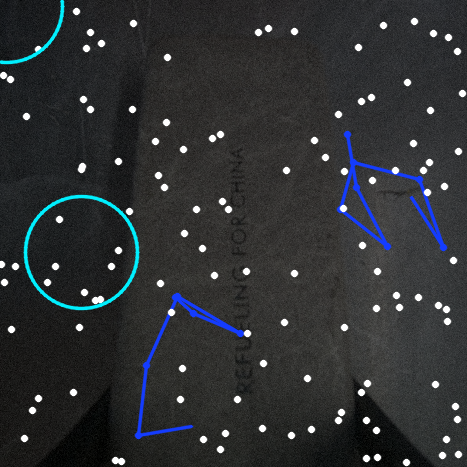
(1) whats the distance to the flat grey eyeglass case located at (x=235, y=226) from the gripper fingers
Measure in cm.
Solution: Close to 5.3 cm.
